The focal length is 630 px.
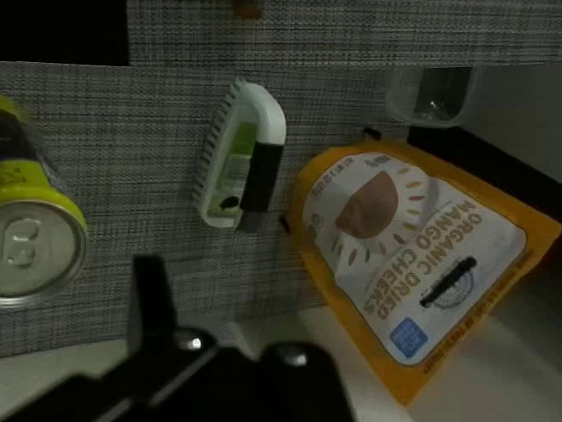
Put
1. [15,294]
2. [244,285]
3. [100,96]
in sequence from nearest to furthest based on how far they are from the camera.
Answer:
[15,294], [100,96], [244,285]

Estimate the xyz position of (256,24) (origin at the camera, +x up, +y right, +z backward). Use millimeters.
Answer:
(109, -14, -369)

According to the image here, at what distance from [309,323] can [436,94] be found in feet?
1.079

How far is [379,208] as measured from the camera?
0.368 metres

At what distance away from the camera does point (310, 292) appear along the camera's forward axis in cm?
47.2

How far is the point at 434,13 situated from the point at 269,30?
104 millimetres

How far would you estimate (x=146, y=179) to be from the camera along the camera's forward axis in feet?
1.316

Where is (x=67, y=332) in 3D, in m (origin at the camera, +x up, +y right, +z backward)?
(-0.084, -0.148, -0.444)

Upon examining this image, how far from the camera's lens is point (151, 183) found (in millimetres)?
403

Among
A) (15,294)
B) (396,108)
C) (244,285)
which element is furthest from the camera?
(244,285)

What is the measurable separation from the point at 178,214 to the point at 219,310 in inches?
3.37

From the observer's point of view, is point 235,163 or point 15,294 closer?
point 15,294

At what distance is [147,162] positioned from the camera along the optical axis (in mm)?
396

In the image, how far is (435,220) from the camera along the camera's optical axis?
1.130 feet

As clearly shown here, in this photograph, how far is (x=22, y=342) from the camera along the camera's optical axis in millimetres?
442

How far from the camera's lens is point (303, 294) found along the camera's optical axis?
0.472 metres

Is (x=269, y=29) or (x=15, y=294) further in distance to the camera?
(x=269, y=29)

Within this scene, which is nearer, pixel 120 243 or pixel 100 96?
pixel 100 96

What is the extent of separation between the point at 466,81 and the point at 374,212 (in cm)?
11.9

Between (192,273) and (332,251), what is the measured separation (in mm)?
110

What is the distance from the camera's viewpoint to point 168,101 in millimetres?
380

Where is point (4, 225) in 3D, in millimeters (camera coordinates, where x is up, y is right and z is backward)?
(-6, -113, -262)
